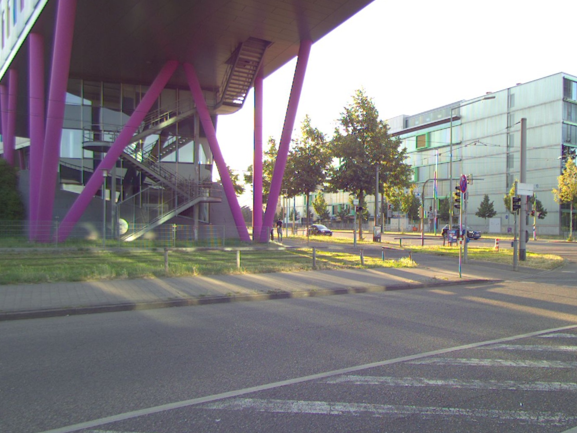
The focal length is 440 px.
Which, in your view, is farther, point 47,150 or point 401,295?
point 47,150

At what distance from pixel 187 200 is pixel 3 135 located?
652 inches

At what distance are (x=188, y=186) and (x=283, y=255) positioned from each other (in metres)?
14.4

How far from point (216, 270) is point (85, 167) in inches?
1032

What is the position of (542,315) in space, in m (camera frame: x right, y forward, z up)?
(4.46, 7.26, -1.67)

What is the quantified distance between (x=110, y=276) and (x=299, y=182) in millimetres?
36409

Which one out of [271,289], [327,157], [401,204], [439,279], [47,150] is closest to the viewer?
[271,289]

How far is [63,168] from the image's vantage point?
3503 cm

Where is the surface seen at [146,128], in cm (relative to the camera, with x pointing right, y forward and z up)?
(-942, 3082, 562)

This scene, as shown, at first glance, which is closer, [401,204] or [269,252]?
[269,252]

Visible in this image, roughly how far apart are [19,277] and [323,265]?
8.46m

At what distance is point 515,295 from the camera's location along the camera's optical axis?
31.5 ft

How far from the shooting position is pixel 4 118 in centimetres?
3735

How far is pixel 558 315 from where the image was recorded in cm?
717

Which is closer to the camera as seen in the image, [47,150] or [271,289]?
[271,289]

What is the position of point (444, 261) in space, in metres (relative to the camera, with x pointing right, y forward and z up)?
(6.72, 18.28, -1.86)

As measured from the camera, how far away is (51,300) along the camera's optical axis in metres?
8.79

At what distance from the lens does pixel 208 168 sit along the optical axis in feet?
121

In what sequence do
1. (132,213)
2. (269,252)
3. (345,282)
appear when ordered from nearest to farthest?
(345,282)
(269,252)
(132,213)

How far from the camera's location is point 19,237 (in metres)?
28.0

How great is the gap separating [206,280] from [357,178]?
27.9 meters

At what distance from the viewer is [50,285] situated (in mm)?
10280

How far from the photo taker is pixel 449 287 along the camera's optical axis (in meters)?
11.1
